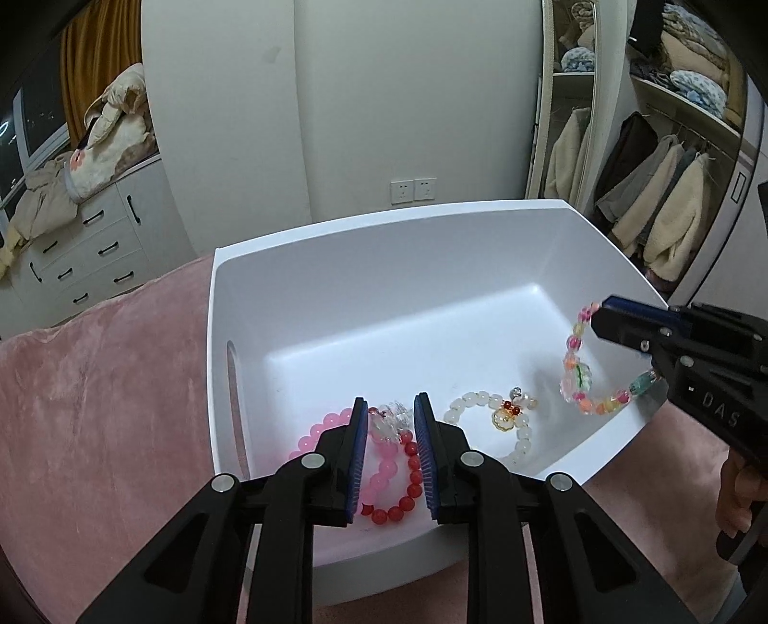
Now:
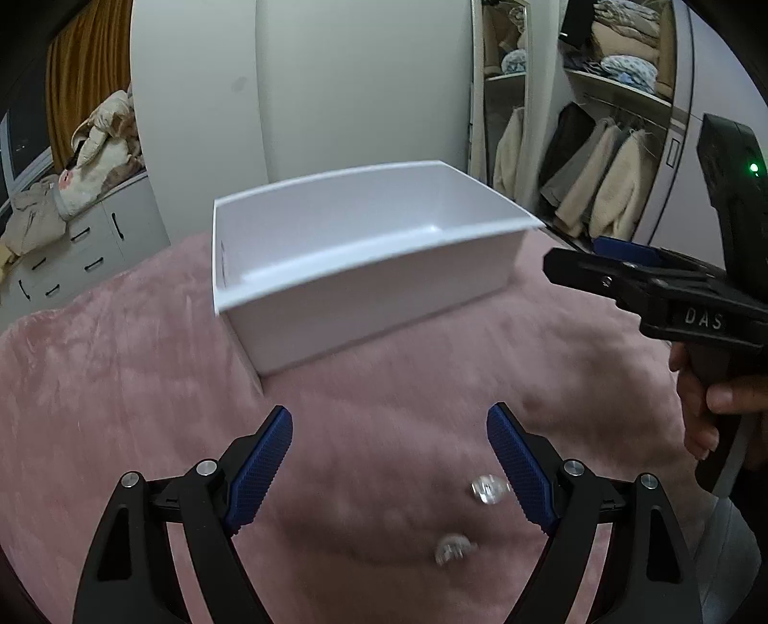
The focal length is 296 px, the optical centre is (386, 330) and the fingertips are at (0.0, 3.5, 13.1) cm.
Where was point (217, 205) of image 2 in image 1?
[217, 264]
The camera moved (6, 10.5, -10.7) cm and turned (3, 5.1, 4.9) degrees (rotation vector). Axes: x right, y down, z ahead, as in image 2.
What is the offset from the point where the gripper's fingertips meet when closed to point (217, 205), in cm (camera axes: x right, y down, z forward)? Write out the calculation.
Match in image 1: (217, 264)
Lens distortion: too large to triangulate
Depth by eye ≈ 24.6 cm
Right of the camera ≈ -17.2 cm
Down from the camera ≈ -12.8 cm
From the fingertips = (right, down, depth) - fingertips = (-17.2, -12.8, 24.6) - (0.0, 3.5, 13.1) = (-17.2, -16.3, 11.5) cm
Would the fingertips close on that exact spot? no
